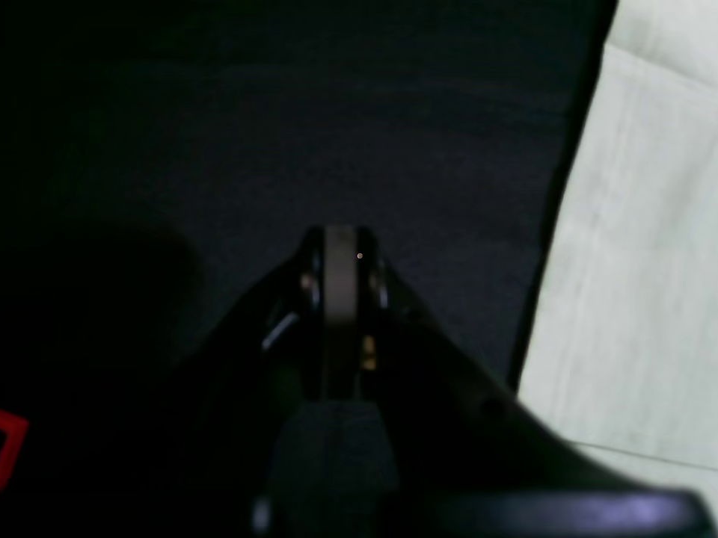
**Question:** What is the Euclidean distance between the spot at (421, 281) and the spot at (672, 225) in cm?
**Answer:** 11.4 cm

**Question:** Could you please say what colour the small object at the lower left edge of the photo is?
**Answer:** The small object at the lower left edge is red.

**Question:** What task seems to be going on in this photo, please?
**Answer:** Possibly handling or folding cloth

**Question:** Please report the distance between the lens and the spot at (672, 225). (Unit: cm)
**Answer:** 18.5 cm

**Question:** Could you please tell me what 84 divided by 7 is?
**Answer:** 84 divided by 7 is 12.

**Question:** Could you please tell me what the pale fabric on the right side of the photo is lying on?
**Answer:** A dark surface

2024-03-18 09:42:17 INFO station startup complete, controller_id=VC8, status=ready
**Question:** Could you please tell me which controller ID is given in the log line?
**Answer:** The controller ID in the log line is VC8.

